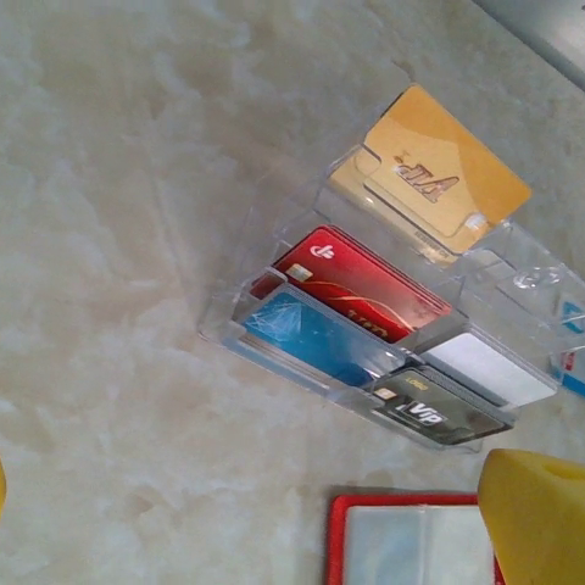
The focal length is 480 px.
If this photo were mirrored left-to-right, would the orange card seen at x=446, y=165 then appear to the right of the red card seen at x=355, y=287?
No
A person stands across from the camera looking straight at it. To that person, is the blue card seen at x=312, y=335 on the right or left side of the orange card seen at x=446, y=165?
Right
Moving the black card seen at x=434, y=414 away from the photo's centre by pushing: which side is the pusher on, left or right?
Left
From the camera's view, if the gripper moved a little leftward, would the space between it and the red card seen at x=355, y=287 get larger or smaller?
Larger
